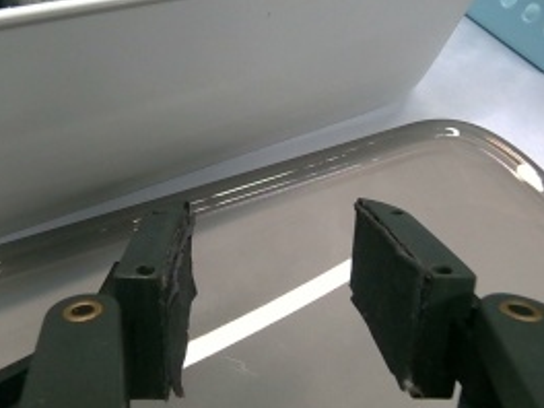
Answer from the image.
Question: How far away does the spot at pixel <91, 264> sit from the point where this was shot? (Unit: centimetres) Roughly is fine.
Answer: About 14 cm from the camera.

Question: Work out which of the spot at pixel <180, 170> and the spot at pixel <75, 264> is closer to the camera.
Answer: Pretty sure it's the spot at pixel <75, 264>.

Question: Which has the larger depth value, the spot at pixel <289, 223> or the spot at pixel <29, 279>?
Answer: Looks like the spot at pixel <289, 223>.

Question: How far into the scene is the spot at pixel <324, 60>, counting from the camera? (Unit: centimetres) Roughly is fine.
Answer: That's 15 cm.

